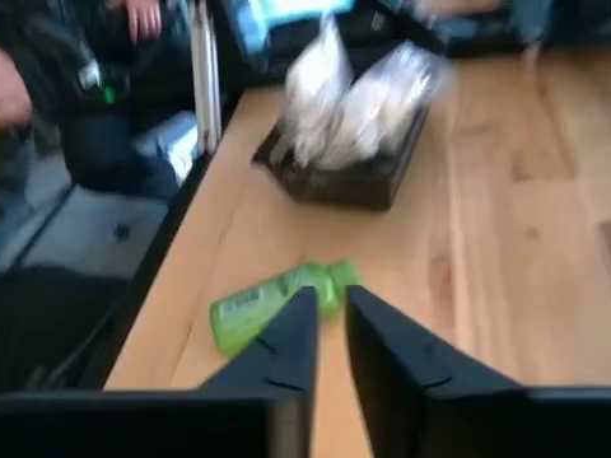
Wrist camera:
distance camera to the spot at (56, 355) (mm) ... 524
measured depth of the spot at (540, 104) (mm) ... 353
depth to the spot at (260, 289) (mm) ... 265
